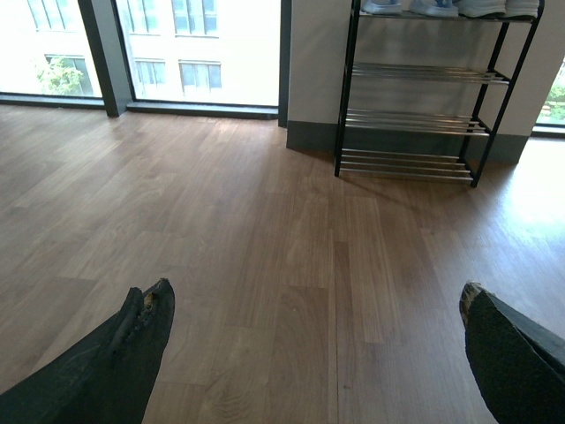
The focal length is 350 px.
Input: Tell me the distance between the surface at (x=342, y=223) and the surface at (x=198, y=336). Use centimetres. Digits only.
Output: 51
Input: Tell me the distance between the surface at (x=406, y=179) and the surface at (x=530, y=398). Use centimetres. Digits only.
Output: 123
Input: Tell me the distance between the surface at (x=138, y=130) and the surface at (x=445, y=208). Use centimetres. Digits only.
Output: 142
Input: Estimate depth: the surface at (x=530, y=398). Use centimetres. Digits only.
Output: 7
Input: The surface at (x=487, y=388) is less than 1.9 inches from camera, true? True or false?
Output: false
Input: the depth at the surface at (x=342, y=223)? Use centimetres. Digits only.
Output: 100
